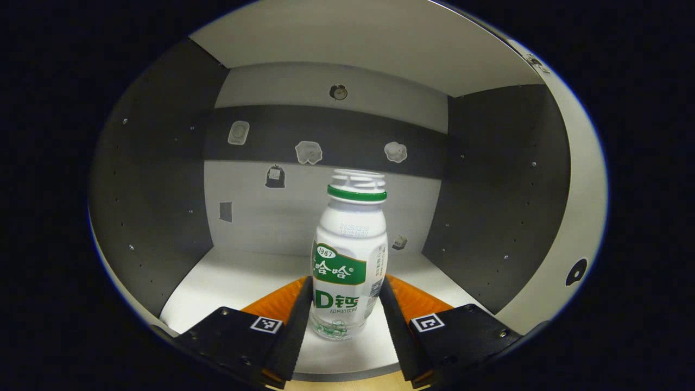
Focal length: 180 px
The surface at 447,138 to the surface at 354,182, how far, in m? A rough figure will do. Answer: Approximately 0.35 m
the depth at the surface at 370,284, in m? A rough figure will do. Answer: Approximately 0.10 m
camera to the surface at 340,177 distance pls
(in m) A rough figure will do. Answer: Approximately 0.10 m
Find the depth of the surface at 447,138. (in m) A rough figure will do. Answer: Approximately 0.32 m
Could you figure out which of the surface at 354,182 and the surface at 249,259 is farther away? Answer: The surface at 249,259
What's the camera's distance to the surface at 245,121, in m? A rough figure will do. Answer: Approximately 0.25 m
